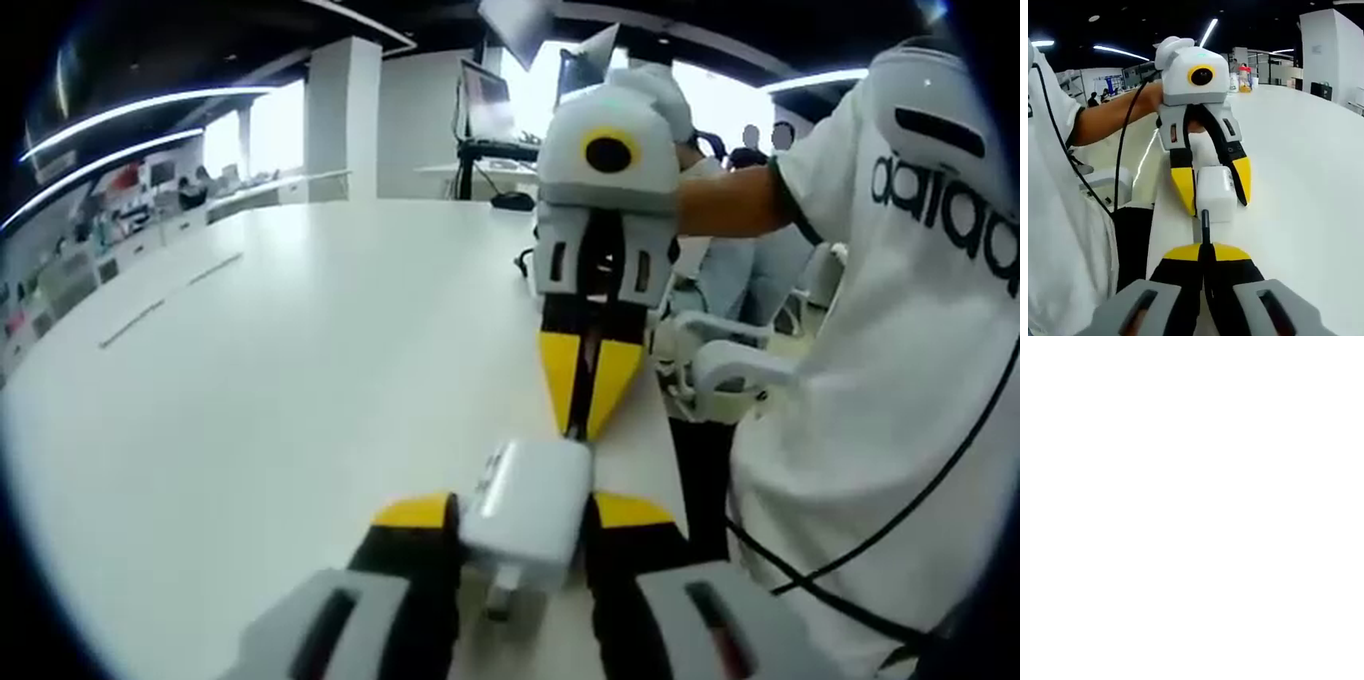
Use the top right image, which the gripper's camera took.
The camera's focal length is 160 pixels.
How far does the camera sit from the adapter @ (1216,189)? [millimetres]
136
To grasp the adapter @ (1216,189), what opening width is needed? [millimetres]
33
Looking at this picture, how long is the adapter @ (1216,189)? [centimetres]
5.4
